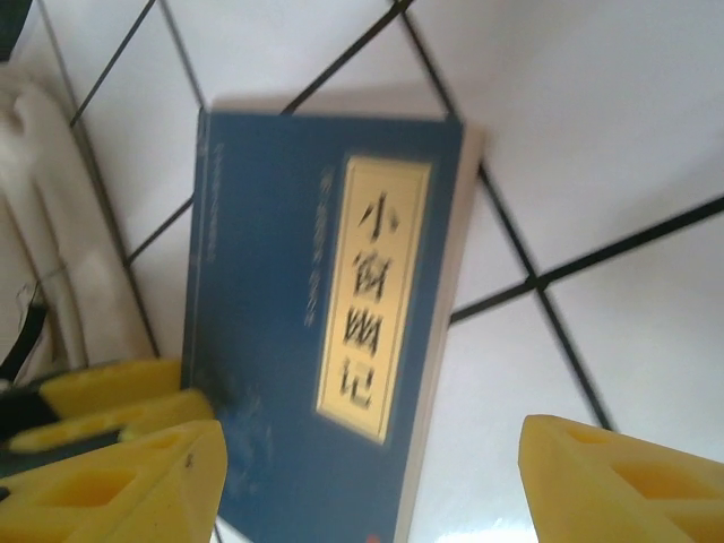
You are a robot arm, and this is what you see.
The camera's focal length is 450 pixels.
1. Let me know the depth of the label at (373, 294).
5.8 inches
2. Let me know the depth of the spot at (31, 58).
11.7 inches
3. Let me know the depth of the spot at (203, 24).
7.9 inches
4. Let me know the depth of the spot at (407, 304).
5.6 inches
